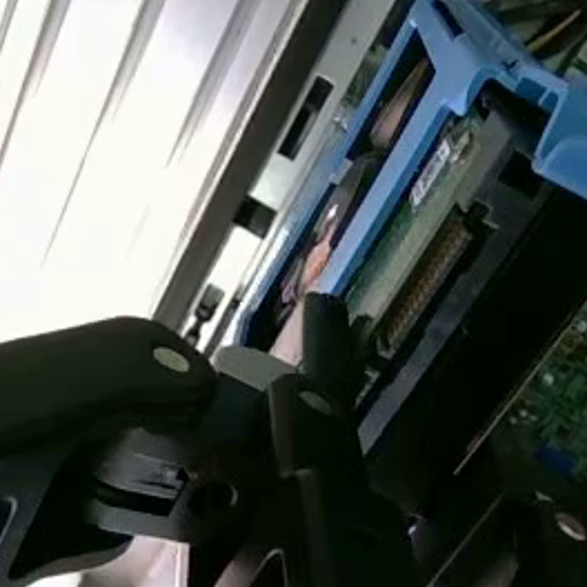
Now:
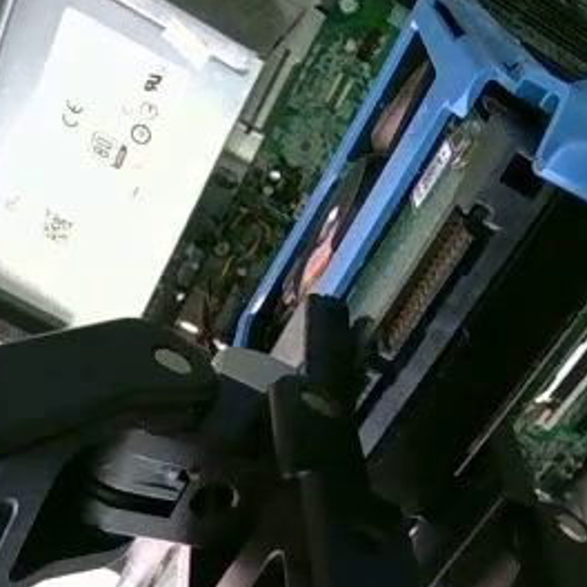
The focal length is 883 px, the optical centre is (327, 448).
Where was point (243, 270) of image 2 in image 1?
hidden
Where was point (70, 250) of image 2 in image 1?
hidden
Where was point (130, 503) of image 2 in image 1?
on the gripper
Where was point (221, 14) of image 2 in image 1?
hidden
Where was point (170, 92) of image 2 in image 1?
hidden
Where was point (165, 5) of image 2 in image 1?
hidden
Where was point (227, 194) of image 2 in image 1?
hidden
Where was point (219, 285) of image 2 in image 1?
hidden
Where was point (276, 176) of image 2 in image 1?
hidden
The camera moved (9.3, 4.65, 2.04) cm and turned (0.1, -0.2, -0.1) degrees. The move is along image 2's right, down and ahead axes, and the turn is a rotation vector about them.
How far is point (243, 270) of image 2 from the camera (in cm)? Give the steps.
Same point in image 1: hidden, so can't triangulate
Depth ≈ 45.6 cm
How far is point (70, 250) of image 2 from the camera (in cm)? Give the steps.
Same point in image 1: hidden, so can't triangulate
Depth ≈ 31.3 cm
